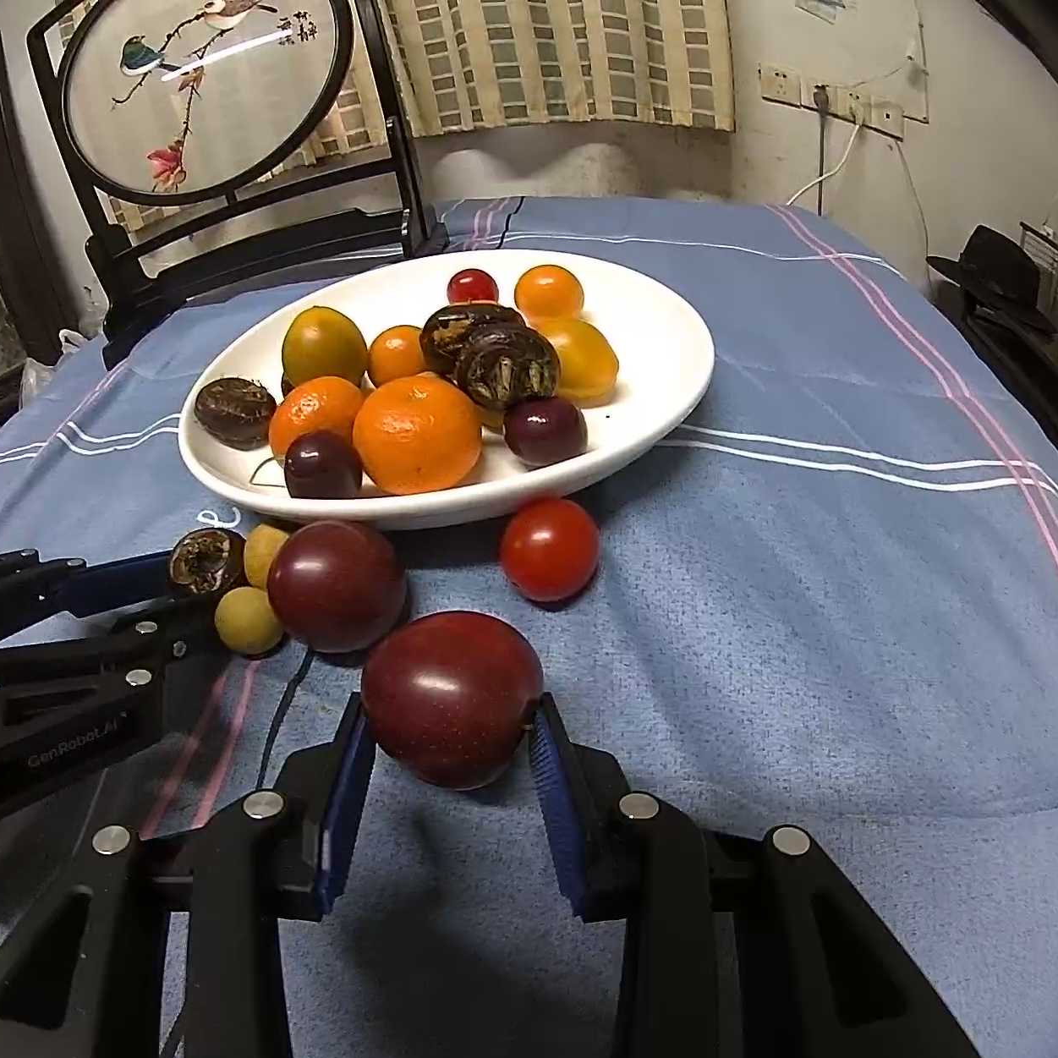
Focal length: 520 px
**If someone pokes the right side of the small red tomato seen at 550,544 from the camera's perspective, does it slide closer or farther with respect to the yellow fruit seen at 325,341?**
closer

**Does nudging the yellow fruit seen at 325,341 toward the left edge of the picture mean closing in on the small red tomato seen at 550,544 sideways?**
no

